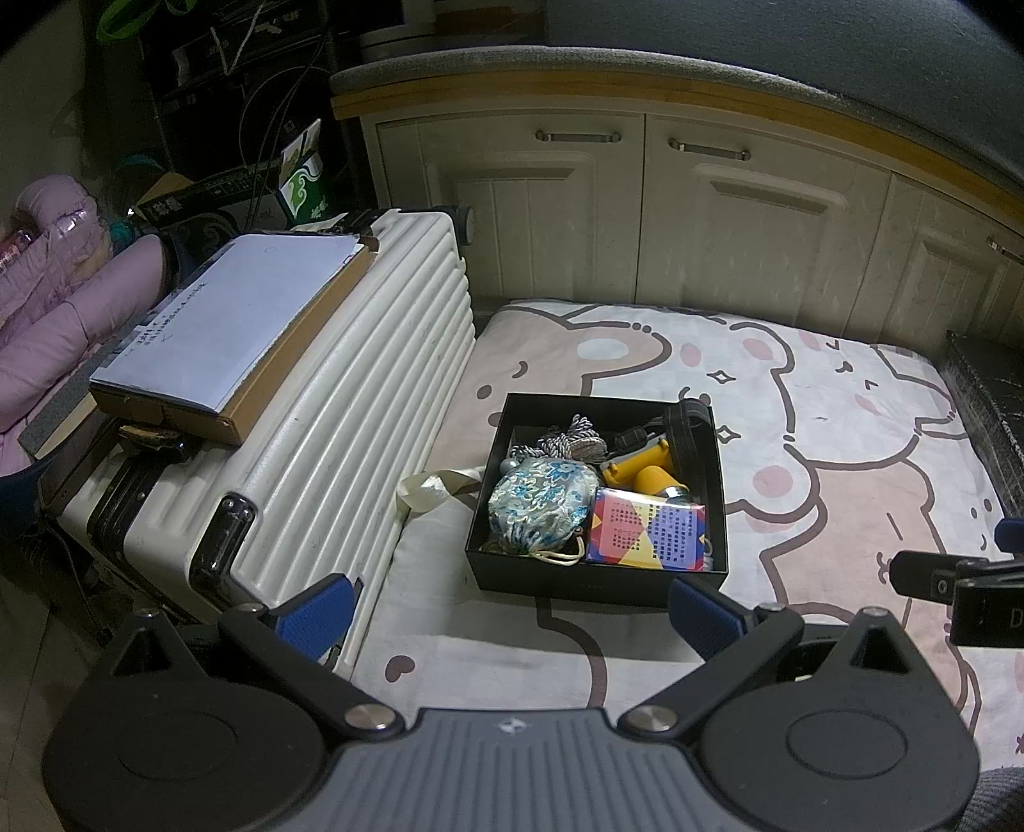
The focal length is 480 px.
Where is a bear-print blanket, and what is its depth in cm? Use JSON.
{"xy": [851, 463], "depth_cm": 43.2}
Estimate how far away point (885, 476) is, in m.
0.415
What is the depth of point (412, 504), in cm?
44.5
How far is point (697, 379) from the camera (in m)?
0.530
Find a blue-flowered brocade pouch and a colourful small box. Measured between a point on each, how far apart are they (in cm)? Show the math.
Blue-flowered brocade pouch: pixel (542, 501), depth ≈ 36.4 cm
Colourful small box: pixel (634, 530), depth ≈ 33.6 cm
Offset in the image plane ≈ 6.9 cm
Depth offset = 36.4 - 33.6 = 2.8 cm
Total distance = √(offset in the image plane² + depth offset²) = √(6.9² + 2.8²) = 7.4 cm
